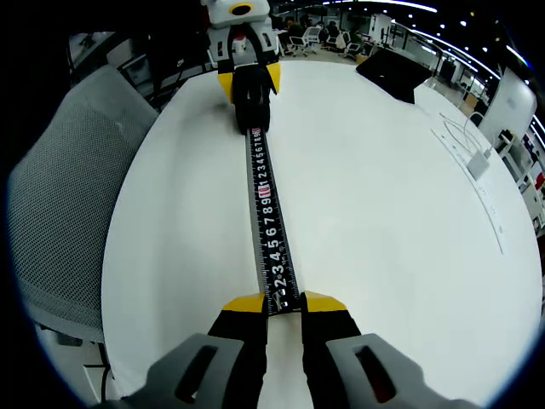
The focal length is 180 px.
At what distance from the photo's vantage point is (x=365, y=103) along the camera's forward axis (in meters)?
0.284

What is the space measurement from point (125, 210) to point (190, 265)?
131 mm

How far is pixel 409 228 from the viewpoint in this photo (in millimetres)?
148

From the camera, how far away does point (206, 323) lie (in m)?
0.112

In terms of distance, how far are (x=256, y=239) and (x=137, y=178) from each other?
0.657 feet

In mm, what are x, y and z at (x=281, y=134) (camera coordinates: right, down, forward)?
(2, -97, 221)

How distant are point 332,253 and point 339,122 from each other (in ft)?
0.653

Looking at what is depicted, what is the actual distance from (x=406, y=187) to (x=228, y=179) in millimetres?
203

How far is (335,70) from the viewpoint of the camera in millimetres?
412

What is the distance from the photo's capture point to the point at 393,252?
13.7 cm

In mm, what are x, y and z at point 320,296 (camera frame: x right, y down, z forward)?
(24, 50, 94)

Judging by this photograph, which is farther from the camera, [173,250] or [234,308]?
[173,250]

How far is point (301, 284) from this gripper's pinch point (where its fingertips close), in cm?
1.4

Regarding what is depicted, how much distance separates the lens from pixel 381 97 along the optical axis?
31.3 cm

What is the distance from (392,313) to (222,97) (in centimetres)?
41.9

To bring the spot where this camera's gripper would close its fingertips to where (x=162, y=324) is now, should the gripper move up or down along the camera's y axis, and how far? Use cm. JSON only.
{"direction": "down", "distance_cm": 3.6}

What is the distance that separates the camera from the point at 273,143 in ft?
0.693

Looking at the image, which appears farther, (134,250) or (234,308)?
(134,250)

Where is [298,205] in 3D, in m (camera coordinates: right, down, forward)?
(0.017, -0.003, 0.164)

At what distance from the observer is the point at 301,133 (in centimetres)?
22.2

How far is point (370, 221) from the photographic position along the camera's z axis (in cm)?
15.4

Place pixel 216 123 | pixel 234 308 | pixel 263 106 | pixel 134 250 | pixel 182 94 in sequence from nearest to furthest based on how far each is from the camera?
pixel 234 308 < pixel 134 250 < pixel 263 106 < pixel 216 123 < pixel 182 94

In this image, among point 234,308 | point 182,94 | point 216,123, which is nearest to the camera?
point 234,308

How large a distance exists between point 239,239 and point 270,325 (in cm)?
7.5

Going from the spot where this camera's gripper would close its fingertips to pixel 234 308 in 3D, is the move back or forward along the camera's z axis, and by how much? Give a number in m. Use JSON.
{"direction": "back", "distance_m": 0.047}

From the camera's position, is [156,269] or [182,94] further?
[182,94]

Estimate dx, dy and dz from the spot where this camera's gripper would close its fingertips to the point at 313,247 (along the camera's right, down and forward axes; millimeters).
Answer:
(24, -31, 18)
